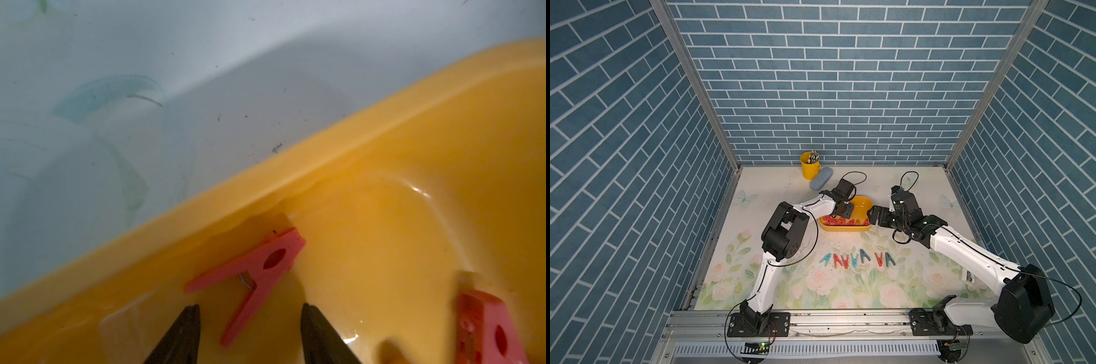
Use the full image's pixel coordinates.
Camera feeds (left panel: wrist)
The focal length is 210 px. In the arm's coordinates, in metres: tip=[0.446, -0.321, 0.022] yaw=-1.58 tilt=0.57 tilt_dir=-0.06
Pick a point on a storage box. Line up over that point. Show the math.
Storage box: at (412, 199)
Where the gripper would land: (251, 307)
Gap right in the picture: about 0.079 m
Gap up in the picture: about 0.045 m
Picture right, in the arm's axes = (cos(yaw), sin(yaw)) = (cos(-1.58), sin(-1.58)) = (-0.009, -1.000)
Picture up, in the arm's axes = (-sin(yaw), cos(yaw)) = (1.000, -0.009)
Move = gap right * picture right + gap up * picture up = 0.079 * (-0.009, -1.000) + 0.045 * (1.000, -0.009) = (0.044, -0.079) m
Target = tip + move = (0.446, -0.321) + (0.044, -0.079) = (0.490, -0.400) m
Distance to move = sqrt(0.044^2 + (-0.079)^2) = 0.090 m
Lined up already (within 0.02 m)? 0.090 >= 0.02, so no
